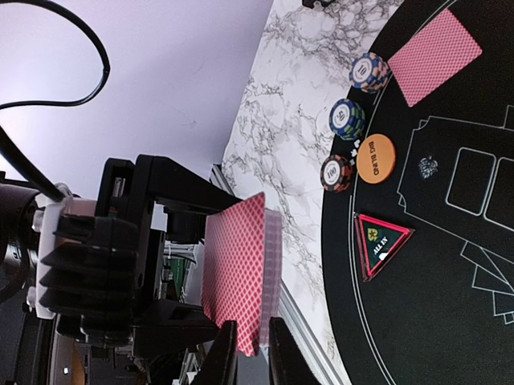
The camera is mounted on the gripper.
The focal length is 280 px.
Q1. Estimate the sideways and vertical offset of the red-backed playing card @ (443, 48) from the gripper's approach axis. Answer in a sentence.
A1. It's 169 mm right and 121 mm up in the gripper's frame.

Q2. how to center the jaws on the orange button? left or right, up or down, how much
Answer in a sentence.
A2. Go 123 mm right and 11 mm up.

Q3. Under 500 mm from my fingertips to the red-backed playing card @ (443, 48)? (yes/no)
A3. Yes.

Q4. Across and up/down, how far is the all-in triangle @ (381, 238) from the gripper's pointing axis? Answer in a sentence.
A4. To center the all-in triangle @ (381, 238) on the tool axis, the gripper moves 118 mm right and 53 mm down.

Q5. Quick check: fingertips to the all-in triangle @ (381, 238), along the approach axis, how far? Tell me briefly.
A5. About 126 mm, forward only.

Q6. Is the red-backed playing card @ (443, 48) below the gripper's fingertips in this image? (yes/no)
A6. No.

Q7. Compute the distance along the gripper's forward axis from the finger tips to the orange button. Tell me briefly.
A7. 175 mm.

